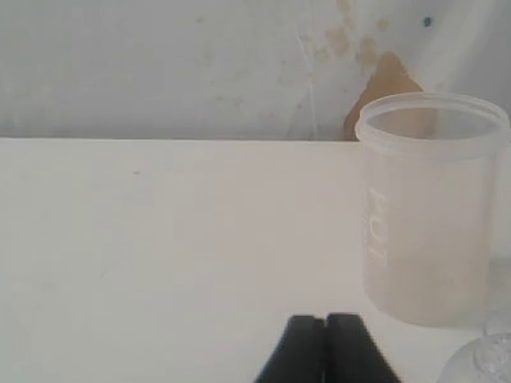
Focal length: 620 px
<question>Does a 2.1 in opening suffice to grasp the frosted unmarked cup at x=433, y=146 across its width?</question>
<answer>no</answer>
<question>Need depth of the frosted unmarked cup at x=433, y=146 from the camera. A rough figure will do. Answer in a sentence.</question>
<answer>In this image, the depth of the frosted unmarked cup at x=433, y=146 is roughly 35 cm.</answer>
